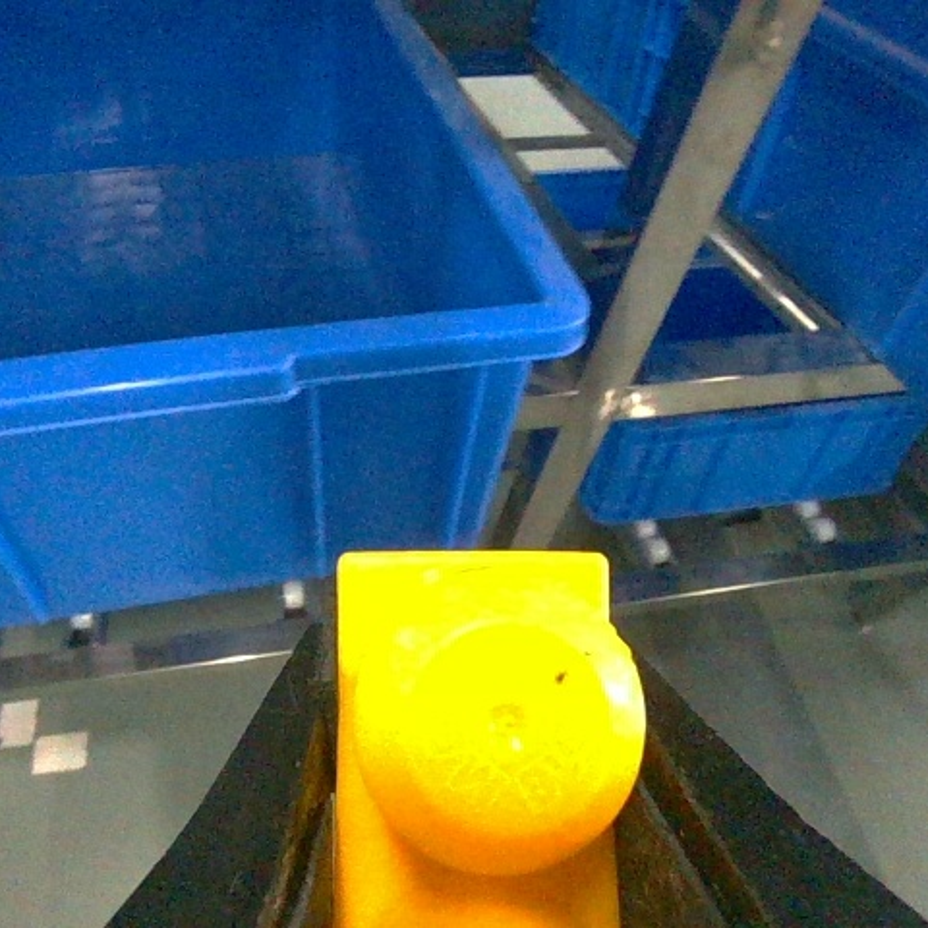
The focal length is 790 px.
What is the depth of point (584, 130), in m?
0.908
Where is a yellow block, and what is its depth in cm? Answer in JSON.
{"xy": [492, 704], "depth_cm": 6.7}
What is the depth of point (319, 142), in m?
0.678
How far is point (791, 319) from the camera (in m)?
0.615
